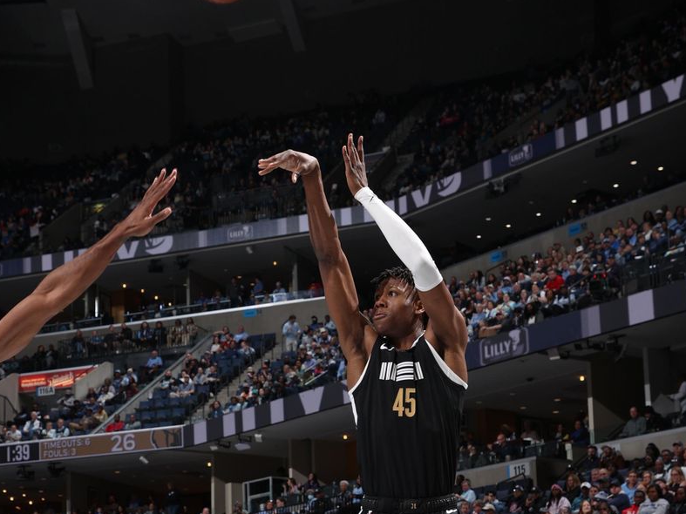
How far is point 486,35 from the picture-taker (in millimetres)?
47823

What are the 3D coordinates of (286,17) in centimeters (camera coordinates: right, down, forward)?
(-253, -1068, 4948)

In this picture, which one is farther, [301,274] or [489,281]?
[301,274]

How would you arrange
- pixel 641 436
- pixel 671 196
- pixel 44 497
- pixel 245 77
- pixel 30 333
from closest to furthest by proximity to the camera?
pixel 30 333
pixel 641 436
pixel 671 196
pixel 44 497
pixel 245 77

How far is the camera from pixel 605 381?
2758cm

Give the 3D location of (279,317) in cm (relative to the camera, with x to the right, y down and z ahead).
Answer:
(-228, 217, 3965)

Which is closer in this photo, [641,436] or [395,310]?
[395,310]

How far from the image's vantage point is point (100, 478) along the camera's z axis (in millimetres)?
39678

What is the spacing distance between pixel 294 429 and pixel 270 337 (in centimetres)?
447

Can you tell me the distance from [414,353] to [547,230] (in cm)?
2942

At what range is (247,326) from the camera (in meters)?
40.5

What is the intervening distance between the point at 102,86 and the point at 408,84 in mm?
15300

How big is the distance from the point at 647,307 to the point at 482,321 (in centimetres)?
476

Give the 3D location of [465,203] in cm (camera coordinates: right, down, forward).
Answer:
(407, -179, 3700)

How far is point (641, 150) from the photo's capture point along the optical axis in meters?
32.8

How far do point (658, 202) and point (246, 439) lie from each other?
13769 mm

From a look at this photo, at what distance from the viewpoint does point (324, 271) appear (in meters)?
5.62

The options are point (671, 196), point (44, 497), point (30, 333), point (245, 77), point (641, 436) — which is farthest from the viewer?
point (245, 77)

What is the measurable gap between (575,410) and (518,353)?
932 centimetres

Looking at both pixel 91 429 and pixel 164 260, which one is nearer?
pixel 91 429

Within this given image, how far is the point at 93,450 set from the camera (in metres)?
33.6

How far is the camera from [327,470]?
35.1 metres

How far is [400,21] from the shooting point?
164 feet
